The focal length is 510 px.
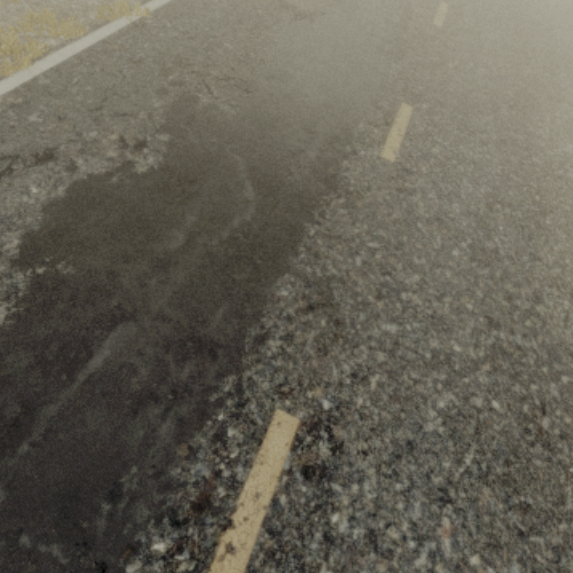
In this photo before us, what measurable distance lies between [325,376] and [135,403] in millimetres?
1307

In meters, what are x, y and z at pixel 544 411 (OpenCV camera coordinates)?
(2.12, 1.02, 4.14)

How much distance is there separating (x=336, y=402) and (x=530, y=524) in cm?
154

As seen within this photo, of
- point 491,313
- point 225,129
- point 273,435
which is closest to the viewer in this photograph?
point 273,435

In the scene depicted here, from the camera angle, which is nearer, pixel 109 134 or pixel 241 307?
pixel 241 307

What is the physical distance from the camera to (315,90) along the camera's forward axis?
20.9ft

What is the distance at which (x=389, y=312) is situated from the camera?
4.31 metres

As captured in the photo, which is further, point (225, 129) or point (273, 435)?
point (225, 129)

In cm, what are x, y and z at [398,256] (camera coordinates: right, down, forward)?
(107, -29, 480)

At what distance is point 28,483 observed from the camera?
2.80 m

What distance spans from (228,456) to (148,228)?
1.96 m

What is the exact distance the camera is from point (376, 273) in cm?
456

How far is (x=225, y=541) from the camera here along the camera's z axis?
2.87 metres

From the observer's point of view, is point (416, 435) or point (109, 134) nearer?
point (416, 435)

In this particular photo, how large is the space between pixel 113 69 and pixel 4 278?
3.02 metres

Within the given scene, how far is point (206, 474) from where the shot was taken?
3.07 m

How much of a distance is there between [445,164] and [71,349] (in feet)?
15.4

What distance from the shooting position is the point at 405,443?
11.7 feet

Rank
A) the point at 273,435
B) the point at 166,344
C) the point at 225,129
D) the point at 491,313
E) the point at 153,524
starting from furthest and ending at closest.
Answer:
1. the point at 225,129
2. the point at 491,313
3. the point at 166,344
4. the point at 273,435
5. the point at 153,524

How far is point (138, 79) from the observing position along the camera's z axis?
554cm

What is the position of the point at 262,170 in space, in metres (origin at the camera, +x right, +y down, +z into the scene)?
(-0.23, -1.14, 5.04)

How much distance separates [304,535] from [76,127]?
13.0 ft

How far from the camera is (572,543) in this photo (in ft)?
11.4
